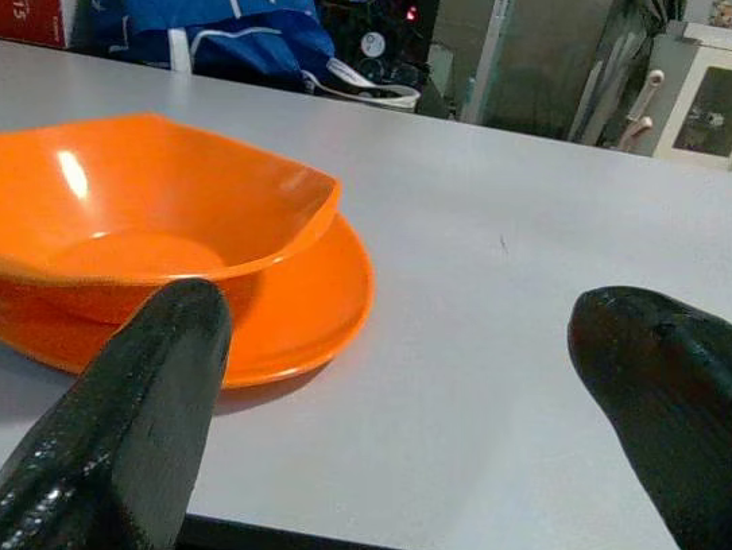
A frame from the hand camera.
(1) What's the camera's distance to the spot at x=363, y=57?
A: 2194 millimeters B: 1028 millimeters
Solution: B
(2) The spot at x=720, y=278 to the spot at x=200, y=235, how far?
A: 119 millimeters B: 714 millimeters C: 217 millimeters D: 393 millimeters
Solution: D
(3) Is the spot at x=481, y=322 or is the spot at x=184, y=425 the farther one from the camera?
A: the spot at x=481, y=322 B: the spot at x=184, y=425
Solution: A
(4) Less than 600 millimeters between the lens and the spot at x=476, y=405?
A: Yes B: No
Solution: A
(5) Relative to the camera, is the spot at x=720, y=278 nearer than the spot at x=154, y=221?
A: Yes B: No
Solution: B
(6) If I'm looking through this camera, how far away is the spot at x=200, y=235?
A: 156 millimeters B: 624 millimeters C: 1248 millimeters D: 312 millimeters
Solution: D
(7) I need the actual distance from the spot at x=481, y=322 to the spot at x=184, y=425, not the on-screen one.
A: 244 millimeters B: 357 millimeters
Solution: A
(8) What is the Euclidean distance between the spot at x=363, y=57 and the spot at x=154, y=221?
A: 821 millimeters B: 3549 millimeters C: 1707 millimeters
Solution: A
